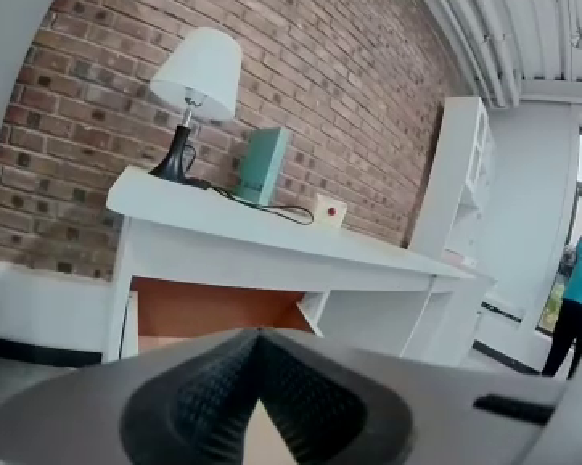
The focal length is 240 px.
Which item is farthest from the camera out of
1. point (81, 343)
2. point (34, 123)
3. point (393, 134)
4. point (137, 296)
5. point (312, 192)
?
point (393, 134)

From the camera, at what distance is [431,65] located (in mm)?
1370

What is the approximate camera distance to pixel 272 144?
2.240 ft

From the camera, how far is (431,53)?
1.348 meters

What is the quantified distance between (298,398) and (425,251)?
5.427ft

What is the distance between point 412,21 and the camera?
1.148 metres

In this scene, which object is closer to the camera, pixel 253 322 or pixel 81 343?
pixel 253 322

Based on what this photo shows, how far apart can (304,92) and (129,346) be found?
0.959 meters

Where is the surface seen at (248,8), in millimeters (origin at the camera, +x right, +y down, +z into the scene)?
(-119, -757, 623)

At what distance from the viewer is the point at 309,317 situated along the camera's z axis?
39.8 centimetres

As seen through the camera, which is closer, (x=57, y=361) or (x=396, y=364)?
(x=396, y=364)

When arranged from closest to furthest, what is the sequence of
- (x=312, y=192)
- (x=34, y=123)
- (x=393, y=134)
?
(x=34, y=123)
(x=312, y=192)
(x=393, y=134)

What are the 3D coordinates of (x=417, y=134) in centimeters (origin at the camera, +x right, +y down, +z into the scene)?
(82.5, -61.2, 143.2)

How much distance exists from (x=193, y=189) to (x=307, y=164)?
0.597m

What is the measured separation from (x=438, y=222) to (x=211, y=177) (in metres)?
1.396

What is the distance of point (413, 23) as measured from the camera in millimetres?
1160

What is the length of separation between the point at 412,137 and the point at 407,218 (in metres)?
0.529

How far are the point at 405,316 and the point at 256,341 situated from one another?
795 mm

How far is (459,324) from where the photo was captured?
3.444 ft

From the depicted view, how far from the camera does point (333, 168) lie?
106.3 centimetres

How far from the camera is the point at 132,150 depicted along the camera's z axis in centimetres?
57.1

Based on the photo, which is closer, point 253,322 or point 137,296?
point 137,296

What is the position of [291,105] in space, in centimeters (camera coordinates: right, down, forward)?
(1.3, -47.5, 84.2)
